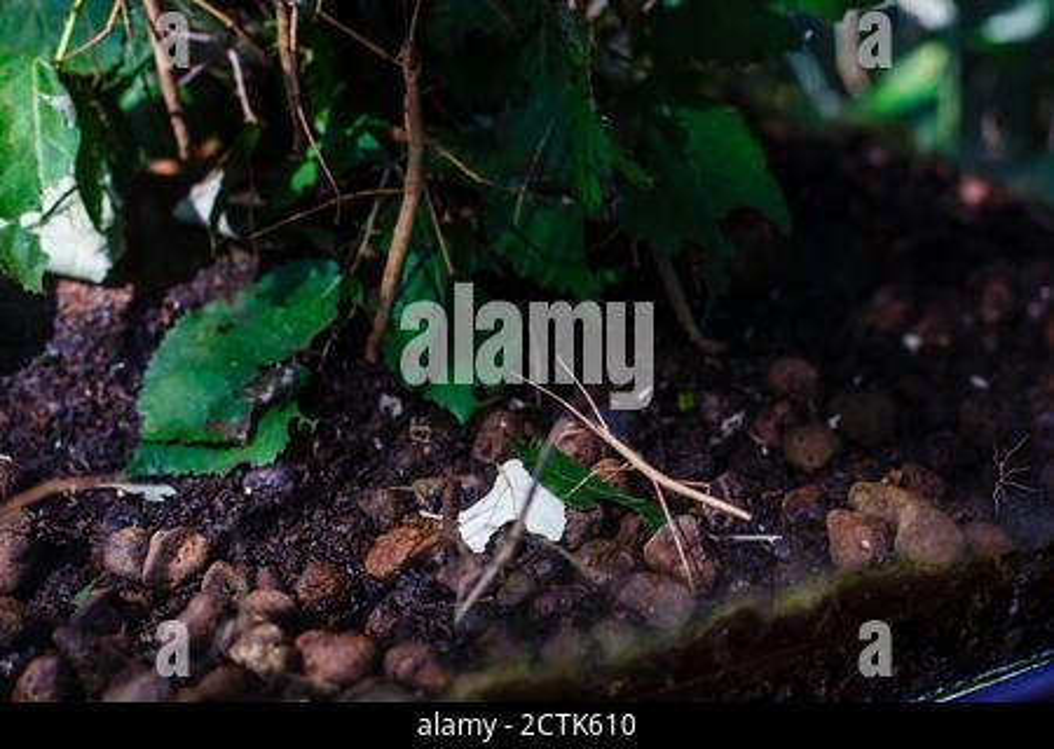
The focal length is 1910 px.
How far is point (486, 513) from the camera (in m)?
0.48
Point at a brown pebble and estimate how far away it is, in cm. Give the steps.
Location: (336, 656)
Edges: (298, 649), (375, 658)
Size in the image = √((375 − 298)² + (658 − 649)²) = 78 px
Physical size ≈ 1.8 cm
Distance = focal length × physical size ÷ size in the image = 1910 × 1.8 ÷ 78 = 44.1 cm
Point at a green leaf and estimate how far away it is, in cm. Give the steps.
Location: (235, 354)
Edges: (141, 438), (333, 263)
Size in the image = √((333 − 141)² + (438 − 263)²) = 260 px
Physical size ≈ 7.1 cm
Distance = focal length × physical size ÷ size in the image = 1910 × 7.1 ÷ 260 = 52.2 cm
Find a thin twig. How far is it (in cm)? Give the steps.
Location: (640, 459)
Edges: (518, 375), (748, 520)
Size in the image = √((748 − 518)² + (520 − 375)²) = 272 px
Physical size ≈ 6.8 cm
Distance = focal length × physical size ÷ size in the image = 1910 × 6.8 ÷ 272 = 47.8 cm
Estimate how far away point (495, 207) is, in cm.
53.2
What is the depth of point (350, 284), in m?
0.53
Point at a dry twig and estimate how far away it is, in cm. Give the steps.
Location: (1008, 476)
Edges: (998, 513), (1017, 441)
Size in the image = √((1017 − 998)² + (513 − 441)²) = 74 px
Physical size ≈ 2.0 cm
Distance = focal length × physical size ÷ size in the image = 1910 × 2.0 ÷ 74 = 51.6 cm
